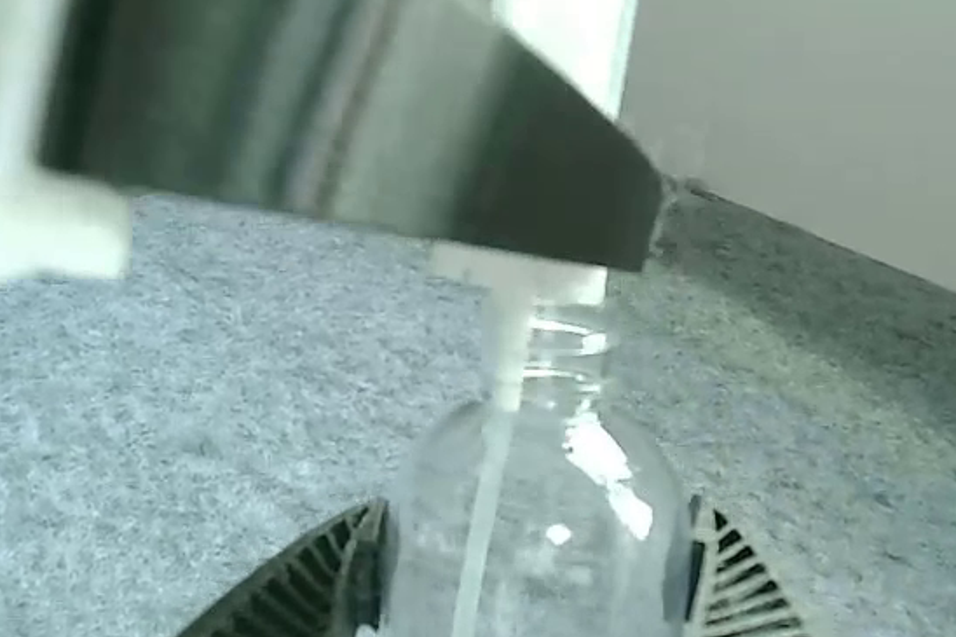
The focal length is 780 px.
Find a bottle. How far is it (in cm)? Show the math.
Location: (580, 611)
Opposite edges: (390, 539), (688, 550)
Apparent span = √((688 - 390)² + (550 - 539)²) = 298 px
Actual span ≈ 4.3 cm
Depth = focal length × actual span / apparent span = 780 × 4.3 / 298 = 11.3 cm
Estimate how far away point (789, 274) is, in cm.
42.3
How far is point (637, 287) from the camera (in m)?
0.397
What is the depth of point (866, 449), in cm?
31.7
